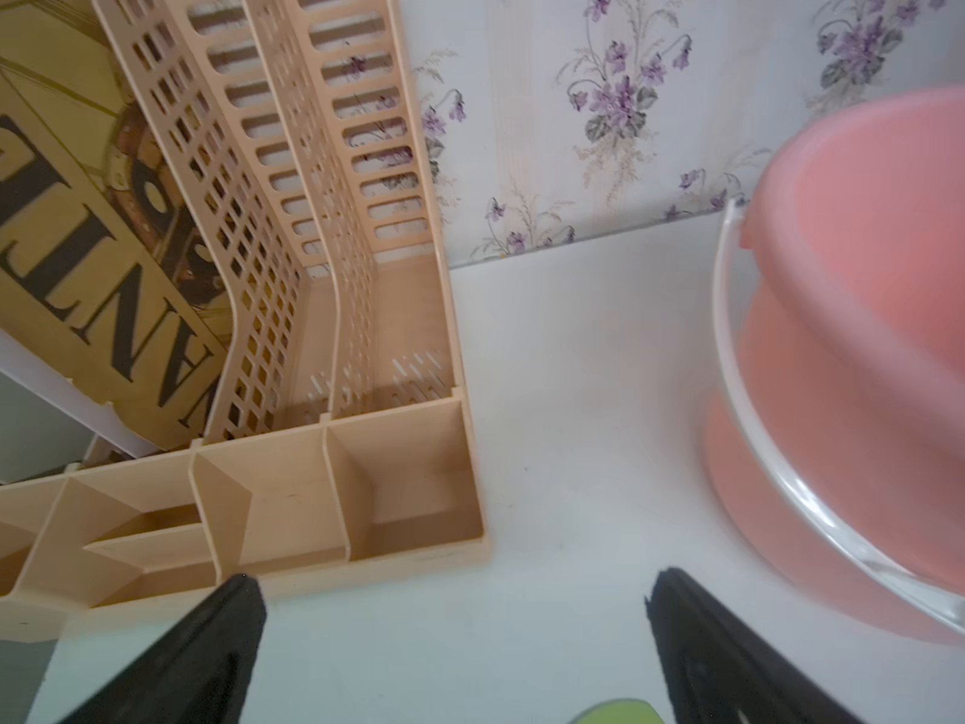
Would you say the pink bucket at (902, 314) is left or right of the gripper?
From what I can see, right.
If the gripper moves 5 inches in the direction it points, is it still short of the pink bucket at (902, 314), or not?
Yes
